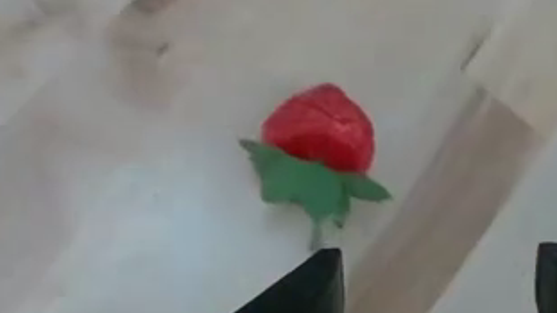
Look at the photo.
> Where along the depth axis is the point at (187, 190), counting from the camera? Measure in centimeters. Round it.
18cm
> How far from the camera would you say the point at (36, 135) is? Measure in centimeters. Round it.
19cm
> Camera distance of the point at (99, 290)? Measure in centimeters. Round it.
18cm
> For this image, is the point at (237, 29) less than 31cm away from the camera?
yep
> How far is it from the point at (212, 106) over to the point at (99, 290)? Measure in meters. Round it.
0.06m
